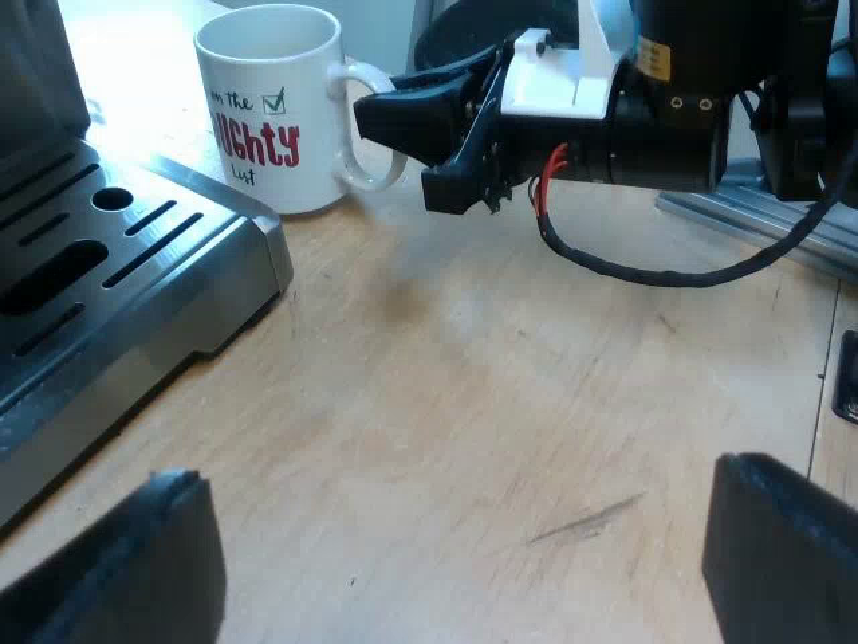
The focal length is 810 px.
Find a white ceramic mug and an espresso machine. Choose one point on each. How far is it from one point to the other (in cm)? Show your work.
White ceramic mug: at (270, 109), depth ≈ 43.3 cm
Espresso machine: at (34, 81), depth ≈ 39.5 cm
Difference in the image plane ≈ 10.5 cm
Depth difference = 43.3 - 39.5 = 3.8 cm
Total distance = √(difference in the image plane² + depth difference²) = √(10.5² + 3.8²) = 11.2 cm
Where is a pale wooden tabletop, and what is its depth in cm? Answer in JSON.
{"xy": [469, 376], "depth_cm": 43.3}
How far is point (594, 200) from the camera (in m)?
0.574
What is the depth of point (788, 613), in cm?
9.6
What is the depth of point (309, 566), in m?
0.340
